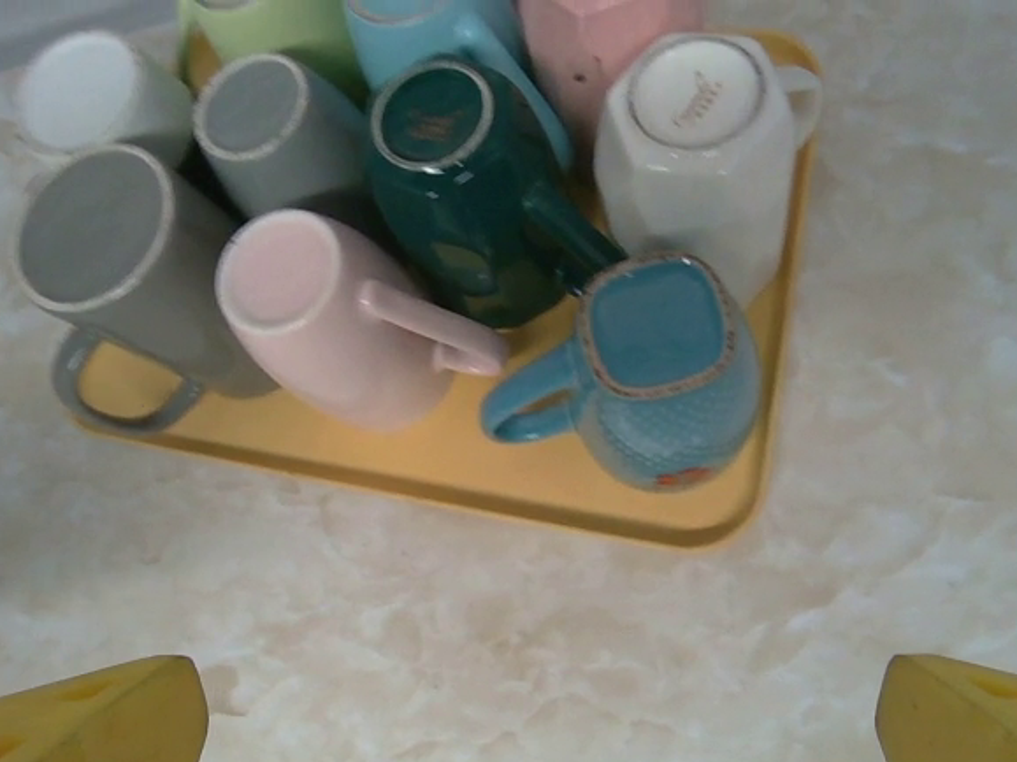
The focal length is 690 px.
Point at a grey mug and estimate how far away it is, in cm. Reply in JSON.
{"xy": [122, 244], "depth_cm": 26.9}
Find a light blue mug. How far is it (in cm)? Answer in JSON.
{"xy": [394, 34], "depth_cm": 28.7}
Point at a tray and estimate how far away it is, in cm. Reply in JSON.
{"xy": [441, 464], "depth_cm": 34.2}
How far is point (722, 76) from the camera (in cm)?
23.9
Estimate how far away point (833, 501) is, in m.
0.305
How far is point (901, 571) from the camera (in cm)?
29.3
